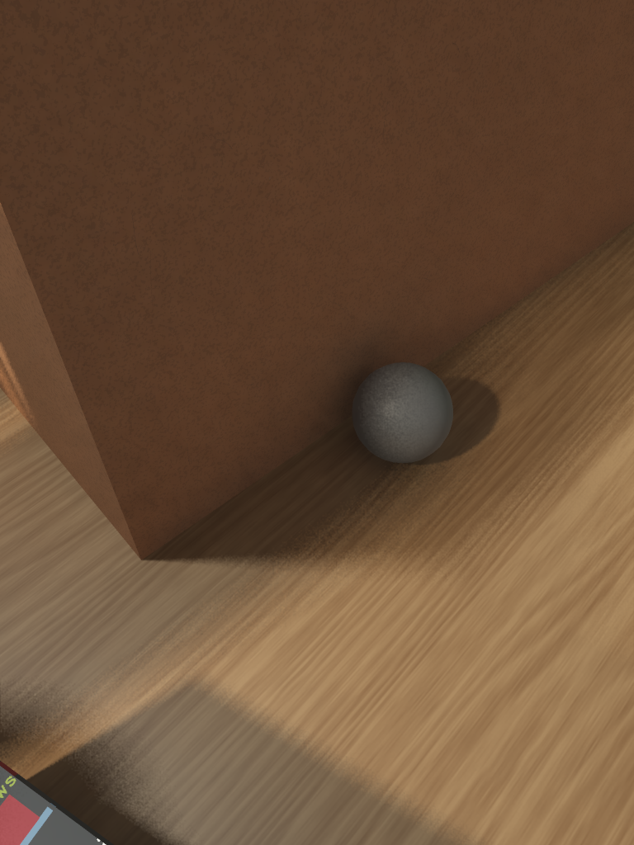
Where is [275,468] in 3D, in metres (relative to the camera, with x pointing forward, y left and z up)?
(0.288, 0.017, -0.019)

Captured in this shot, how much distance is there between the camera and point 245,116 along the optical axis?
0.179m

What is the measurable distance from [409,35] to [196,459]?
0.149 m

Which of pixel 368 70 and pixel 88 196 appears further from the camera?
pixel 368 70

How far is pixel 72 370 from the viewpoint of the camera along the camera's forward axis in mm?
188

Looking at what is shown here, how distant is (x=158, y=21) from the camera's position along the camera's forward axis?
0.150 m

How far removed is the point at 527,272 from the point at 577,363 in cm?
5.2

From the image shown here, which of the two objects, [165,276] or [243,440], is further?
[243,440]

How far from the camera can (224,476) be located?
0.266 m

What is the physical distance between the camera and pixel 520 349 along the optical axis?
332mm

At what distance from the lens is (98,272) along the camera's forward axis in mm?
176

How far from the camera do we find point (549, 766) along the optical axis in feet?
0.696

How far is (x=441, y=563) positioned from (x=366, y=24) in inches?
6.91

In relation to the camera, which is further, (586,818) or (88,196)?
(586,818)

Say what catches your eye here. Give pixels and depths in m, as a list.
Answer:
- ball (402, 413): 0.260 m

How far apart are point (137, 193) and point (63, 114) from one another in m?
0.027

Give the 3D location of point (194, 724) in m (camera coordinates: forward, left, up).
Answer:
(0.222, 0.038, -0.095)

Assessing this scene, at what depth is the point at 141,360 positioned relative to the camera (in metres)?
0.203
